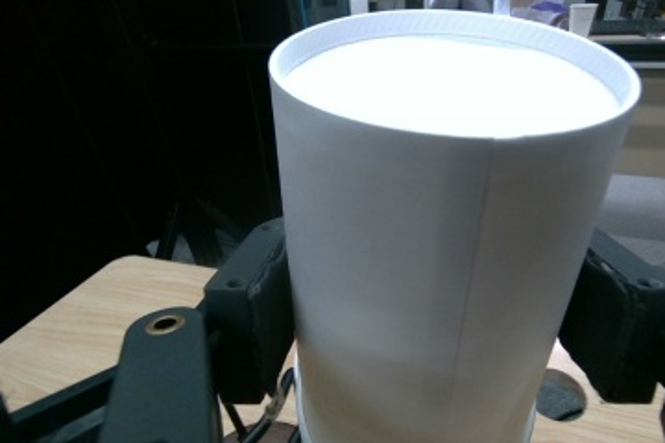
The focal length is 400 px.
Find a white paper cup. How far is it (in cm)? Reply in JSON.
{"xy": [436, 157], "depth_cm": 4.6}
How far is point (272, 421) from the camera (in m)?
0.32
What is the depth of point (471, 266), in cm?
5.5
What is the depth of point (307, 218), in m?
0.06
